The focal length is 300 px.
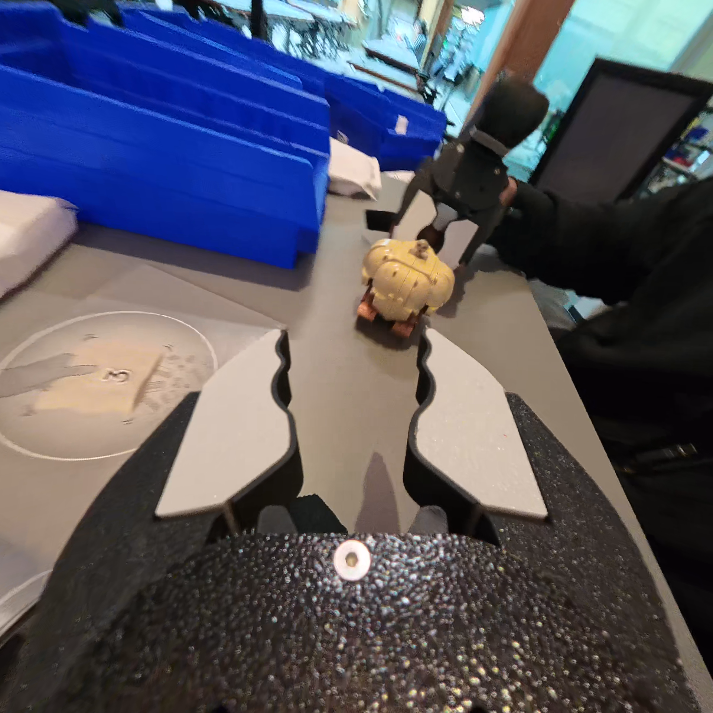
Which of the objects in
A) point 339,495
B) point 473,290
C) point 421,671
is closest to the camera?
point 421,671

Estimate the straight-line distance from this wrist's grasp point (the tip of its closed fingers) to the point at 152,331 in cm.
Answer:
15.4

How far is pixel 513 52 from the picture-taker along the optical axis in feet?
3.935

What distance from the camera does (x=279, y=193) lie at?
0.232 meters

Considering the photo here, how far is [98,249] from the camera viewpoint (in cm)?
24.4

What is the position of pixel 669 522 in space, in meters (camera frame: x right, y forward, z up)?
(0.225, 0.215, -0.119)

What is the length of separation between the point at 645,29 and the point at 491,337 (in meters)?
4.900

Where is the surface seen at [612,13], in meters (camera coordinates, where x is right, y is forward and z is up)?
(2.584, 3.024, 3.470)

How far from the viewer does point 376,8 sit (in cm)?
448.4

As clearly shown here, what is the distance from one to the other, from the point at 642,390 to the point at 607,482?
0.094m

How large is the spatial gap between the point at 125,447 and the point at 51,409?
45 millimetres

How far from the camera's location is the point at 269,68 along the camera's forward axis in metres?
0.469

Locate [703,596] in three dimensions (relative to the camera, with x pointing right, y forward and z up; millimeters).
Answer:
(220, 190, -153)

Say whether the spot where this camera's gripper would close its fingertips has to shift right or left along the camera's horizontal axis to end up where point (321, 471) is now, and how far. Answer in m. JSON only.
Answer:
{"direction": "left", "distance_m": 0.020}

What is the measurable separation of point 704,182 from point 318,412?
18.65 inches

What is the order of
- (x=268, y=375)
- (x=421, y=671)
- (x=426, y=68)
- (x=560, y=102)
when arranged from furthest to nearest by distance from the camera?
(x=426, y=68) → (x=560, y=102) → (x=268, y=375) → (x=421, y=671)

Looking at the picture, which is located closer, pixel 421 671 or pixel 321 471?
pixel 421 671

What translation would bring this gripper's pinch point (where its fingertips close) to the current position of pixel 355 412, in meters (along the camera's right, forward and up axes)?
(0.000, 0.069, -0.050)

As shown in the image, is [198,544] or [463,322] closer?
[198,544]

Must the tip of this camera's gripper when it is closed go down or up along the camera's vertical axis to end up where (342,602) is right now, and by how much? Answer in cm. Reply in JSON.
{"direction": "down", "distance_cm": 4.7}

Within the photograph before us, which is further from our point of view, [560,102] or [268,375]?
[560,102]

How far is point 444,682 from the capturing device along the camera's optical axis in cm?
3.8

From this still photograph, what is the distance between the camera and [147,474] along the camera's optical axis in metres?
0.066

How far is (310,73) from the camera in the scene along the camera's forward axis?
62.7 centimetres

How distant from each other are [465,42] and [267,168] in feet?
21.011

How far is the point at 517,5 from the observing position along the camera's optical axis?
1178 millimetres

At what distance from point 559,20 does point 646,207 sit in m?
1.390
